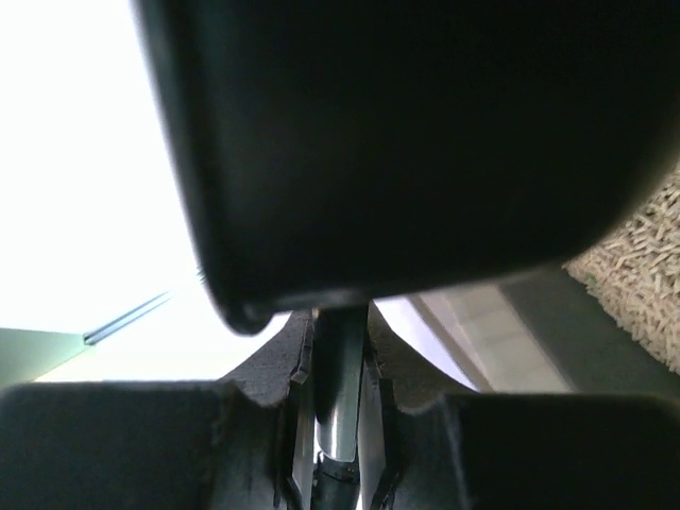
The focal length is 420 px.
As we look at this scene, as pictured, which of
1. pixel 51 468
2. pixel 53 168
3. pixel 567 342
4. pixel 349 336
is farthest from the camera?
pixel 53 168

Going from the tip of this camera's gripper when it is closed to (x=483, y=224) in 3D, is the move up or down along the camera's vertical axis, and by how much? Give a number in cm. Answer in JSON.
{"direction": "up", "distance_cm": 2.2}

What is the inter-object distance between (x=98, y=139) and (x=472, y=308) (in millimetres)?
555

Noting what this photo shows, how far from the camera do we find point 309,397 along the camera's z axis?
0.089 m

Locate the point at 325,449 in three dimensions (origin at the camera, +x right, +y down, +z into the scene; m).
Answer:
(-0.005, 0.055, 0.116)

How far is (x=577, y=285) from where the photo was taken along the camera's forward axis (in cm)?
28.1

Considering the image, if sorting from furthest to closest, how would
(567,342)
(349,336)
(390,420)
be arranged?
(567,342), (349,336), (390,420)

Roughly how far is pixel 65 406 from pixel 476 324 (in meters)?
0.263

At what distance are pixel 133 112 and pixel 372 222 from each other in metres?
0.600

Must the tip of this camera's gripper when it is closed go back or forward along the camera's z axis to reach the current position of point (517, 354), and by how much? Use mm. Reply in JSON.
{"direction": "forward", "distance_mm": 108}

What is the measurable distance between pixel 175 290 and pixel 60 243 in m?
0.342

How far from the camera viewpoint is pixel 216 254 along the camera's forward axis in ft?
0.217

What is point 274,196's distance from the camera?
0.201 ft

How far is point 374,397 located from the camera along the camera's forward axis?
0.250 ft

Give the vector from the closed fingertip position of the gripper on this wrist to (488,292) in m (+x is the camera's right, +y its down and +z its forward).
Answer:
(0.099, 0.008, 0.127)

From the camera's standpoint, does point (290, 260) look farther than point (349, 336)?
No

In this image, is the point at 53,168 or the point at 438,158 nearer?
the point at 438,158

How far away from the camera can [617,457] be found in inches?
1.23

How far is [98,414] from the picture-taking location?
0.032 meters

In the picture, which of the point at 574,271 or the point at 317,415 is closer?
the point at 317,415

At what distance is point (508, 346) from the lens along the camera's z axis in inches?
10.26

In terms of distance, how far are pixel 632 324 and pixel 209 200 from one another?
27.0 centimetres

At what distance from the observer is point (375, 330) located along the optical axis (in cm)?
11.3

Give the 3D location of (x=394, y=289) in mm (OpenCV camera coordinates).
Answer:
(9, 6, 73)

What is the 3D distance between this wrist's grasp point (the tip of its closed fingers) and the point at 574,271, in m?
0.210

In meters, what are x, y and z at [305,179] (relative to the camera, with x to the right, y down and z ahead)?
(-0.006, -0.011, 0.060)

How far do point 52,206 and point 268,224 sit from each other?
724mm
